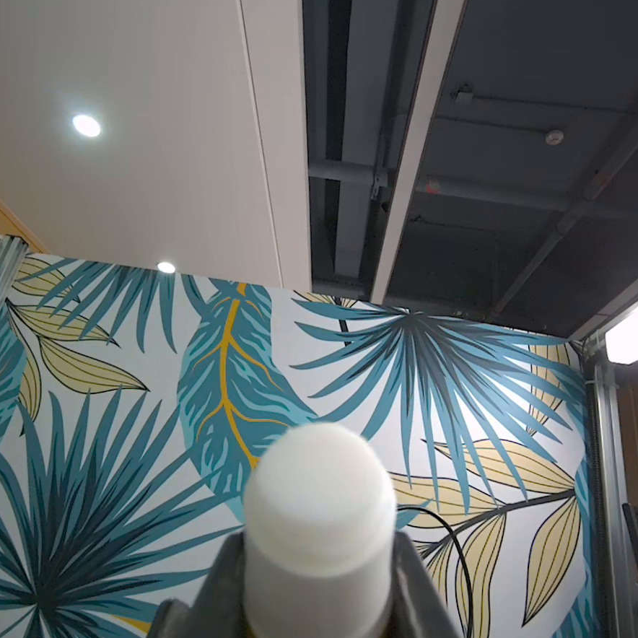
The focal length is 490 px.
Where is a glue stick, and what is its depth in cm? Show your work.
Location: (318, 496)
Edge pixels: (245, 566), (391, 567)
Apparent size = sqrt((391 - 245)**2 + (567 - 566)**2) = 146 px
Actual size ~ 2.1 cm
Depth = focal length * actual size / apparent size = 490 * 2.1 / 146 = 7.0 cm
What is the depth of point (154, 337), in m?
0.812
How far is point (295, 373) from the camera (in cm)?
78.3
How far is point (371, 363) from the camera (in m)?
0.789
